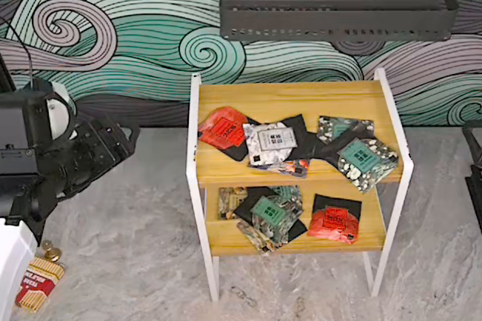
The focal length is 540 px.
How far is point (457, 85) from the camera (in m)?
1.195
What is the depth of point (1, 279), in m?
0.477
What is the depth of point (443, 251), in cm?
103.2
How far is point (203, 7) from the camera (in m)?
1.053
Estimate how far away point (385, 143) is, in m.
0.736
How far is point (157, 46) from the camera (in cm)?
112.6
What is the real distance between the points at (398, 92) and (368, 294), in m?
0.482
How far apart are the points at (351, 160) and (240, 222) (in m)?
0.231
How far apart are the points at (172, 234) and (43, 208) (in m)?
0.518
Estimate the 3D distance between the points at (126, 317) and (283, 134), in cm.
45.0
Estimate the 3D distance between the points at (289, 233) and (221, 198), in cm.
13.2
